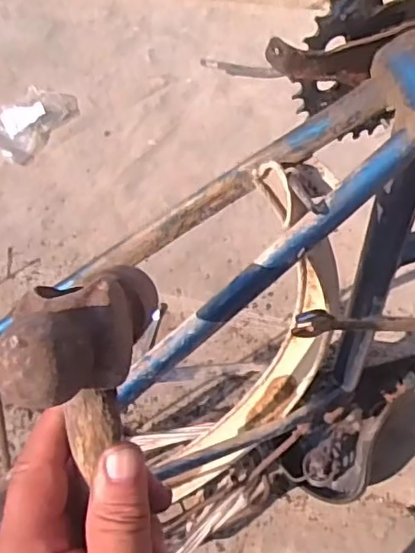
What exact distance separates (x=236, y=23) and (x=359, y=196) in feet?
3.617

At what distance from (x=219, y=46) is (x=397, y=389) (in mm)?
844

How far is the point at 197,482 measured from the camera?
731 millimetres

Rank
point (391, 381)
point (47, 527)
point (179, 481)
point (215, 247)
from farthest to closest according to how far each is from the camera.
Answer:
point (215, 247) > point (391, 381) > point (179, 481) > point (47, 527)

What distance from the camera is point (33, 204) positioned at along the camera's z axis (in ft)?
3.590

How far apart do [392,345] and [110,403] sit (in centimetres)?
75.1

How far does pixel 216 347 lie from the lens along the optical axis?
93.1 centimetres

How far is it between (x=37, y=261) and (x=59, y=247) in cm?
4.4

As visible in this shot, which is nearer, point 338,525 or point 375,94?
point 375,94

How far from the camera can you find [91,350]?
212mm

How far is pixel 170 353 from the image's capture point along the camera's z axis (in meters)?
0.372

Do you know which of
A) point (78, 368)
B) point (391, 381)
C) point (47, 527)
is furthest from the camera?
point (391, 381)

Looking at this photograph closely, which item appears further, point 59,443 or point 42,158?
point 42,158

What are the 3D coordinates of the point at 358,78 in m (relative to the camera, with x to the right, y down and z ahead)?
(0.092, -0.121, 0.368)

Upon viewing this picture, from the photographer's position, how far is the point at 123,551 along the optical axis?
0.227 metres

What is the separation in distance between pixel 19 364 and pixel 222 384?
732mm

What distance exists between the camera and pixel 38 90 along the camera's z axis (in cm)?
121.5

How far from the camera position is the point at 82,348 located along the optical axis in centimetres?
20.5

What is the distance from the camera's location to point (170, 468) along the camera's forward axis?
0.528 meters

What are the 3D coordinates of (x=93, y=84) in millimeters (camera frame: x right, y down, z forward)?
(-235, -397, 1250)

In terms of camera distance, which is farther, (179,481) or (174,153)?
(174,153)

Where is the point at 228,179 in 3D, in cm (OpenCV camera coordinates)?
(1.4, -6.3, 39.0)

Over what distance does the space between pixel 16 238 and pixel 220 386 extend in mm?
449
